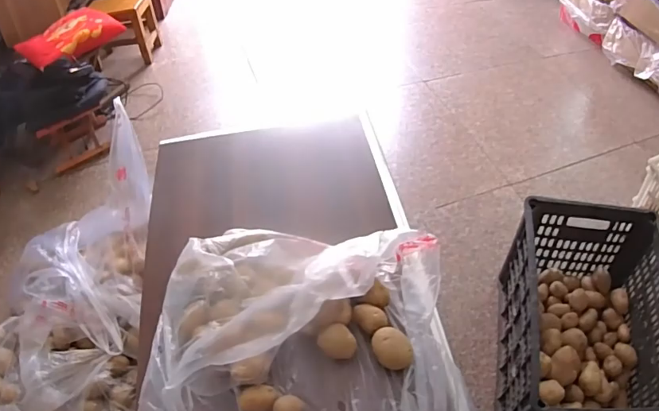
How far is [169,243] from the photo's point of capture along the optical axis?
936 millimetres

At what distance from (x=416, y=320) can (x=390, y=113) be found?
977 millimetres

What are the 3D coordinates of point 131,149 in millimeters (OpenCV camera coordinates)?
(-422, -118, 980)

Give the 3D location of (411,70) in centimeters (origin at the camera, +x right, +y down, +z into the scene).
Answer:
(30.0, -49.0, 172.6)

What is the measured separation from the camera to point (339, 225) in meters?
0.952

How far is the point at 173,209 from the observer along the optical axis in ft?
3.307

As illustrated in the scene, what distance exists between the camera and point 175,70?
5.885ft

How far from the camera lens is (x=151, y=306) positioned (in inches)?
33.32

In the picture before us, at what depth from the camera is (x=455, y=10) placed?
2.055 meters

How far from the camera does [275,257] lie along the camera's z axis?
2.745ft

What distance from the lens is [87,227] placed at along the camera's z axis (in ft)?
3.341

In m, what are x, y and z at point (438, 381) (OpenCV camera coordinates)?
(0.159, 0.258, 0.671)

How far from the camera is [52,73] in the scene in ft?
4.327

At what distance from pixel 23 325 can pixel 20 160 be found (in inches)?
30.19

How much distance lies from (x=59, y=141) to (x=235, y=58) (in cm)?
75.4
